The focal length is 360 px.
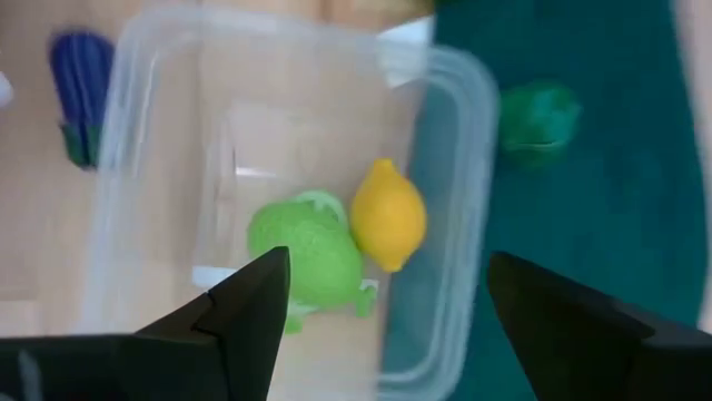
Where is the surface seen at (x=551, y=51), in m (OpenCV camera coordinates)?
(0.132, -0.100, 0.238)

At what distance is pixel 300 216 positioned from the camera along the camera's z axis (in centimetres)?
18.6

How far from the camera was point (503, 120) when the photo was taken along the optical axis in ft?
0.695

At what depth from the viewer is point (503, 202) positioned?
24.1 cm

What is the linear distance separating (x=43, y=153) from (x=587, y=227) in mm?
348

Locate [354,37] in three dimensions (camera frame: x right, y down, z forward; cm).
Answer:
(0.1, -10.6, 23.3)

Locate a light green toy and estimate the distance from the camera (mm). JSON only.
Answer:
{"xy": [306, 262], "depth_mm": 182}

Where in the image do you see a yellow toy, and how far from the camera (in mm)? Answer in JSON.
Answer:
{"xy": [388, 215], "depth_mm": 195}

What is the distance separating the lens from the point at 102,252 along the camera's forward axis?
21.7 cm

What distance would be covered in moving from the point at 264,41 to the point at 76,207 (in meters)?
0.152

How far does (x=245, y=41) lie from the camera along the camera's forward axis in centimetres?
22.5

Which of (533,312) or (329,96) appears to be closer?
(533,312)

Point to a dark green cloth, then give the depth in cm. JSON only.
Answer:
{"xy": [579, 223], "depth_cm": 24.5}

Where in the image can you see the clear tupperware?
(267,123)

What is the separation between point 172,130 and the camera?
8.69 inches

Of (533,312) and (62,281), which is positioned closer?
(533,312)

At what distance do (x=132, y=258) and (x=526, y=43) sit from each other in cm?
28.5

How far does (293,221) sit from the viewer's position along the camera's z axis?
0.184 metres

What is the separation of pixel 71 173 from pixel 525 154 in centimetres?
27.2

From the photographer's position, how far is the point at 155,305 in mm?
220
